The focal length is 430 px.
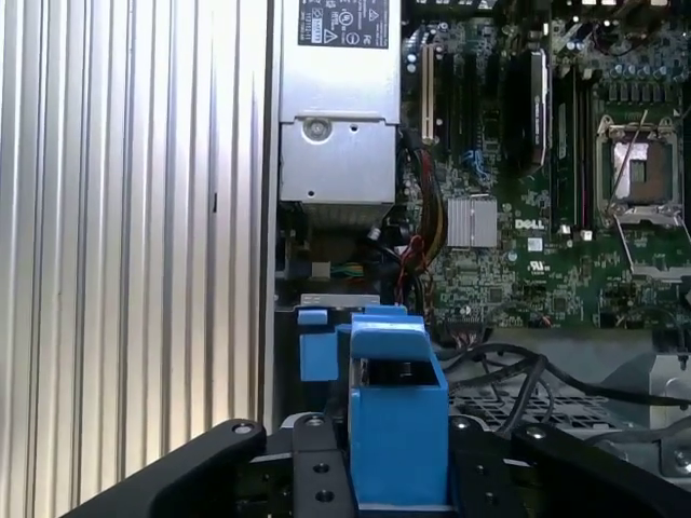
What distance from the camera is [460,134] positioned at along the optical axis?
380 mm

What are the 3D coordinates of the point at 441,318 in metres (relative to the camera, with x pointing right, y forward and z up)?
(0.085, 0.376, -0.048)

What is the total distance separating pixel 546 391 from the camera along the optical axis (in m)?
0.38

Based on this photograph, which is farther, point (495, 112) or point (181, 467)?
point (495, 112)

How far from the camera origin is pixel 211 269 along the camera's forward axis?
388 mm

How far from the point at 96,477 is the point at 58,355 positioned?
0.11 metres

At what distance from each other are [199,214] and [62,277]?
134 mm

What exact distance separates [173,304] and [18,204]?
167 mm

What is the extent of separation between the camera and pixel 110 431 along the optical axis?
1.229 ft

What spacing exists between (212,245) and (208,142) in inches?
3.75

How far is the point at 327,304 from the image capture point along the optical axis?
0.780 feet

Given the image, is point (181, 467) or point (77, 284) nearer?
point (181, 467)

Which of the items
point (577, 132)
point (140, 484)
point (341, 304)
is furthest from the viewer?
point (577, 132)

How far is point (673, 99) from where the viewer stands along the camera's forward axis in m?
0.39

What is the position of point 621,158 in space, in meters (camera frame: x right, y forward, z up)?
(0.252, 0.385, 0.097)

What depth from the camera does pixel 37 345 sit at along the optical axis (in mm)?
378

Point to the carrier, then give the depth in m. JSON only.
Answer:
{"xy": [397, 411], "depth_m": 0.107}

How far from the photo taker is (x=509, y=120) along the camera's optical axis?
369 mm
